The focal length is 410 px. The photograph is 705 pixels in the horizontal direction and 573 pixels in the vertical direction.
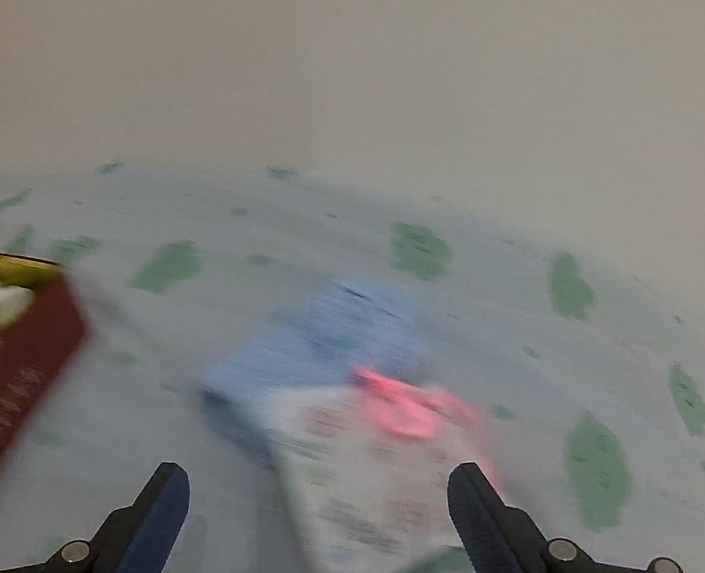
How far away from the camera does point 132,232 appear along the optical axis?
11.77 inches

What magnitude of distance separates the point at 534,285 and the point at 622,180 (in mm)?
134

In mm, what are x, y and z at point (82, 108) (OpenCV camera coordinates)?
(-305, -229, 371)

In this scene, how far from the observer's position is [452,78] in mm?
287

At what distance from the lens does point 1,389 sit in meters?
0.137

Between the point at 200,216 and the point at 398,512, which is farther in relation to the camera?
the point at 200,216

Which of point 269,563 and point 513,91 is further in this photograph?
point 513,91

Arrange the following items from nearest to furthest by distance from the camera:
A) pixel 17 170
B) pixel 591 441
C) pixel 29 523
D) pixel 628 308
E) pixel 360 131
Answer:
pixel 29 523 → pixel 591 441 → pixel 628 308 → pixel 360 131 → pixel 17 170

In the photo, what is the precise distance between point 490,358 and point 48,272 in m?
0.267

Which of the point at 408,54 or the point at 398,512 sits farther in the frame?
the point at 408,54

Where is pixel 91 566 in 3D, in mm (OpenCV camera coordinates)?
(-50, 51, 51)

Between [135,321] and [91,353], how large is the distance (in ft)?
0.113

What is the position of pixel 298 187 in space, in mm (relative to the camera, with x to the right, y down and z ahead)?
(-46, -89, 353)

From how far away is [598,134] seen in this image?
0.893 ft

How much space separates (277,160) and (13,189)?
1.196ft

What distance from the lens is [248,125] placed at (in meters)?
0.355

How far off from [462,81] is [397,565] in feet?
1.047

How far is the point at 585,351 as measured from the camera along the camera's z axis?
0.239m

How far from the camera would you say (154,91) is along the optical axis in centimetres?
34.7

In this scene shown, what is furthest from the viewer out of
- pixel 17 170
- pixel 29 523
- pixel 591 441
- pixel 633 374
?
pixel 17 170

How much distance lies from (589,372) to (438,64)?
0.811 ft

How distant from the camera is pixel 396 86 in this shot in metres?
0.303

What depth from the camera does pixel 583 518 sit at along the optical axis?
0.495ft
